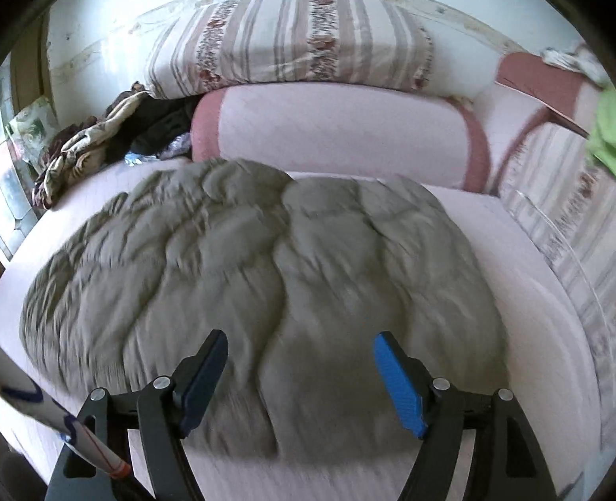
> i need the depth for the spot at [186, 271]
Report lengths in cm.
About 15.9 centimeters.
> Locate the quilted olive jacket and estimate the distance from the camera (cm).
[262, 281], 16.0 centimeters
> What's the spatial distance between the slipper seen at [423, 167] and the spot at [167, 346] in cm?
Not found.
